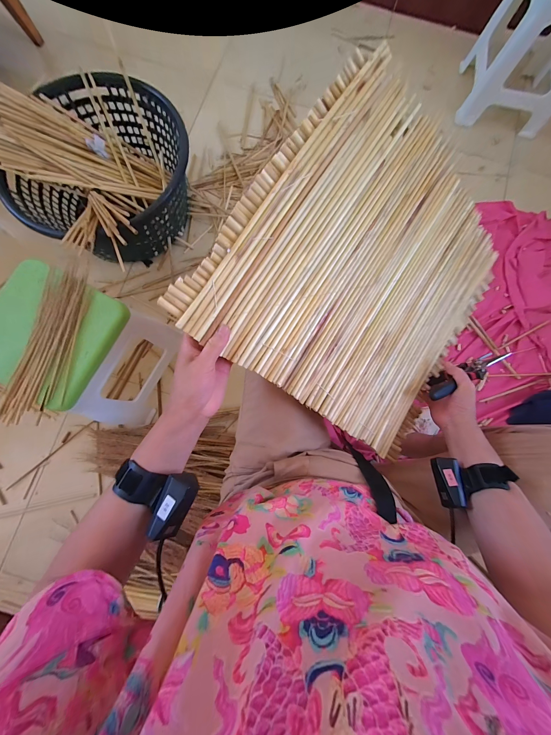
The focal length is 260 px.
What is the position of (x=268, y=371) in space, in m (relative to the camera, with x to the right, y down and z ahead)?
(-0.009, 0.006, 0.351)

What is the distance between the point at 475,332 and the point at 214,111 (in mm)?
1217

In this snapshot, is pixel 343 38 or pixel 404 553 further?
pixel 343 38

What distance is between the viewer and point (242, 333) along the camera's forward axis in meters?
0.333

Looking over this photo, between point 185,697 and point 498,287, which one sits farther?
point 498,287

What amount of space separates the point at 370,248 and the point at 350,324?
11.9 centimetres

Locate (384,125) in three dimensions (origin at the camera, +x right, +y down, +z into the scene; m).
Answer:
(0.159, -0.351, 0.371)

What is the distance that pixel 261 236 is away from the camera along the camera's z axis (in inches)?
12.73

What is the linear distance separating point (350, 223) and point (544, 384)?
88.4 centimetres

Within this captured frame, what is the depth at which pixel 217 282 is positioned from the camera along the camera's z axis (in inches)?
12.13

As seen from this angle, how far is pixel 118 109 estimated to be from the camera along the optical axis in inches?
30.52

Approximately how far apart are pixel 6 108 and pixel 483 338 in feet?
4.925

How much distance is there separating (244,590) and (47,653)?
0.115m

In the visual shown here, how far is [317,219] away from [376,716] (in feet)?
1.431

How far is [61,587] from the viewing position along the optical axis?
17.6 cm

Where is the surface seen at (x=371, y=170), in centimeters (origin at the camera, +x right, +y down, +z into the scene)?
(14.0, -28.7, 37.4)

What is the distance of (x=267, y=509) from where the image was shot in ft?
0.838

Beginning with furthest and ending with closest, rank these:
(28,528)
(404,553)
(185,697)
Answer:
(28,528) → (404,553) → (185,697)

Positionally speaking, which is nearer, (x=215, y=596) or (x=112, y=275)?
(x=215, y=596)

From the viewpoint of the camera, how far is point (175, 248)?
34.38 inches

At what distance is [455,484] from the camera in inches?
15.01

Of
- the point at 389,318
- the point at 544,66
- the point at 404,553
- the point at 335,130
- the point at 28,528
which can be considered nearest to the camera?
the point at 404,553

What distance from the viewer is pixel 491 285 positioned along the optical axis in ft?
2.865
